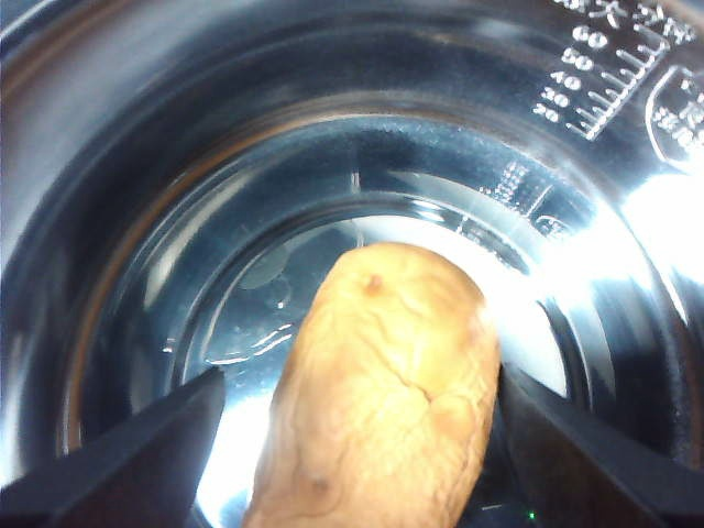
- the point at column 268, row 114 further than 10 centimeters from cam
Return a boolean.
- True
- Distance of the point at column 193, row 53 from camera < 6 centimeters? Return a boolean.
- False
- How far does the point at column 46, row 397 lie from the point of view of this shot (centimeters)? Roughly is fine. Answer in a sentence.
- In camera coordinates, the point at column 46, row 397 has a depth of 15 centimeters.
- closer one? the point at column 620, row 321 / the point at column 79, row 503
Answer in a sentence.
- Of the point at column 620, row 321 and the point at column 79, row 503, the shallower in depth is the point at column 79, row 503.
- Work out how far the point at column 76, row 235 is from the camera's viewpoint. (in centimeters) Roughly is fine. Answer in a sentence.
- In this image, the depth of the point at column 76, row 235 is roughly 14 centimeters.
